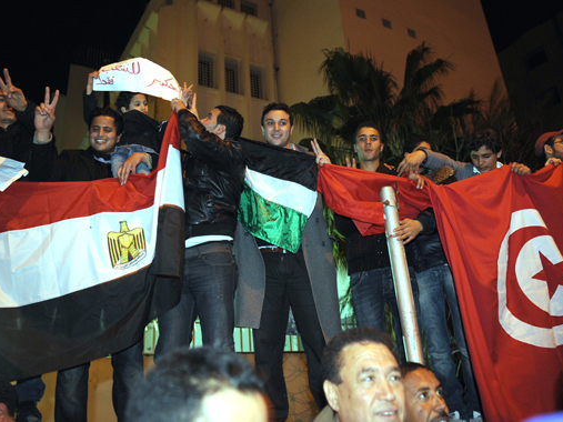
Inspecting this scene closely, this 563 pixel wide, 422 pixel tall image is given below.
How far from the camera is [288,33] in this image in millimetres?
15952

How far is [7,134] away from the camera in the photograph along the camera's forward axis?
355 cm

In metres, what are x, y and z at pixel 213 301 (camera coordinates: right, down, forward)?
(-0.44, 0.59, 3.03)

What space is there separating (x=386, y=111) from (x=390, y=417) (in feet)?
28.1

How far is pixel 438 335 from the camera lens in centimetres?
355

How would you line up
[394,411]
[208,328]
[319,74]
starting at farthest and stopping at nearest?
1. [319,74]
2. [208,328]
3. [394,411]

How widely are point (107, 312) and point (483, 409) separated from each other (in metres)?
2.58

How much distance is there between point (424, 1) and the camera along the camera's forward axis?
52.4 feet

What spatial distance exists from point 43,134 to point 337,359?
105 inches

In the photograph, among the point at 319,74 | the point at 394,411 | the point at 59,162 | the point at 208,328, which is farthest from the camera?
the point at 319,74

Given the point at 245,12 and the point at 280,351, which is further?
the point at 245,12

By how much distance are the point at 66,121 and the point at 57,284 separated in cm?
1361

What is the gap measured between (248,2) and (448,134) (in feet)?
33.6

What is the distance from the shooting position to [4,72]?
3.45m

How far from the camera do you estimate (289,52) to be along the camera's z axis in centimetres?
1573

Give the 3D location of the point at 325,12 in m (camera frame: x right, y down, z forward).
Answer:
(1.35, -6.05, 14.22)

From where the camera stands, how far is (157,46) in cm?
1408

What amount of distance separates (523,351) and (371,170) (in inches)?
73.7

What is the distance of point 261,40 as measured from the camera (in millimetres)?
16443

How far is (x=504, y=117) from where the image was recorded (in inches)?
372

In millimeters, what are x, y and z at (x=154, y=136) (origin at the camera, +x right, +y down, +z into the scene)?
(-1006, -595, 3676)

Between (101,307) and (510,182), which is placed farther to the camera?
(510,182)

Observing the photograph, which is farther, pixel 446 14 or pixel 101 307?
pixel 446 14
